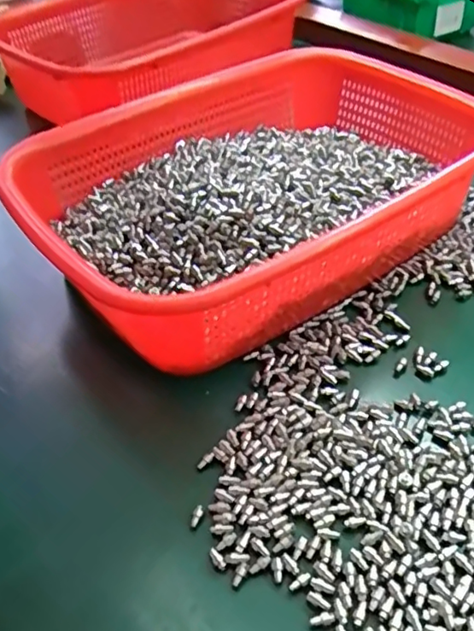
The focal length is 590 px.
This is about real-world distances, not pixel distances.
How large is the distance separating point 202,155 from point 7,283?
0.86 m

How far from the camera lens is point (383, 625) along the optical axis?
22.2 cm

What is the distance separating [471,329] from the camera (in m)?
0.34

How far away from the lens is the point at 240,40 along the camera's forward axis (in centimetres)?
56.1

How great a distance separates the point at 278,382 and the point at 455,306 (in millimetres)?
124

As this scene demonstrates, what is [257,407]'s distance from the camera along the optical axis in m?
0.30

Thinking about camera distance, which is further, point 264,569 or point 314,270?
point 314,270

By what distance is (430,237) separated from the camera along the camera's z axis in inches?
15.30

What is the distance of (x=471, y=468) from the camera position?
0.27 metres

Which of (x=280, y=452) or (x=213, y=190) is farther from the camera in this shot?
(x=213, y=190)

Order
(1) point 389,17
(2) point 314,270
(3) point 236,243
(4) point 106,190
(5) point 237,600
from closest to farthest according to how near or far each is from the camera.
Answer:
(5) point 237,600
(2) point 314,270
(3) point 236,243
(4) point 106,190
(1) point 389,17

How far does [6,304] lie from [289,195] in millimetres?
968

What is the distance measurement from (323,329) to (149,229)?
0.12 m

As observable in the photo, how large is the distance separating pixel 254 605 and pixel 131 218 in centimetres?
23.6

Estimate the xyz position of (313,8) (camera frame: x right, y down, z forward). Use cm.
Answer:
(10.4, -41.7, 82.1)

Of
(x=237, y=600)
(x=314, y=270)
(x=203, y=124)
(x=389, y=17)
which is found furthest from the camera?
(x=389, y=17)

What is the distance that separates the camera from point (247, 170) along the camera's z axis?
390 mm

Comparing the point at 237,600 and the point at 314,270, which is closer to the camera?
the point at 237,600

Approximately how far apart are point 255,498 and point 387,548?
0.200 feet

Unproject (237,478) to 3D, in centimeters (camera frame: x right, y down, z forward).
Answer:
(0.0, 7.6, 27.4)

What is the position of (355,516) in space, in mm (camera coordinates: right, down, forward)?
(52, 88, 255)

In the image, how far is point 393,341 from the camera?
0.33m

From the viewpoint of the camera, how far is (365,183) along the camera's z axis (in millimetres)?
402
